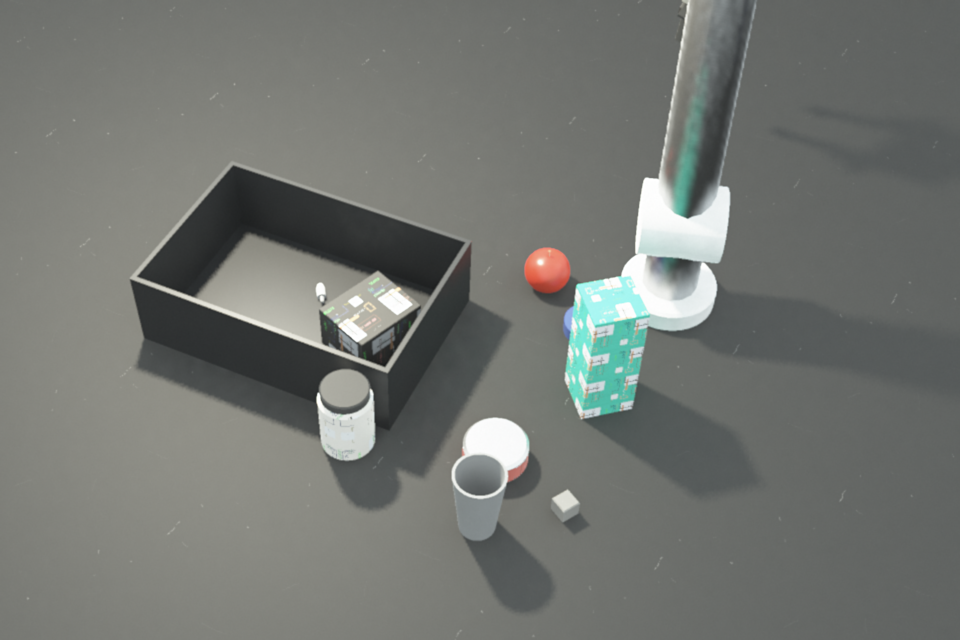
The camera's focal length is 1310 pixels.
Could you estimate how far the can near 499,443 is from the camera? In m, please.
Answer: 1.67 metres
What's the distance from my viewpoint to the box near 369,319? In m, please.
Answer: 1.76 metres
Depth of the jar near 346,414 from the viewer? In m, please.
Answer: 1.62 metres
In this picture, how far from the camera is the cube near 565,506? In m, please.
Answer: 1.62 metres
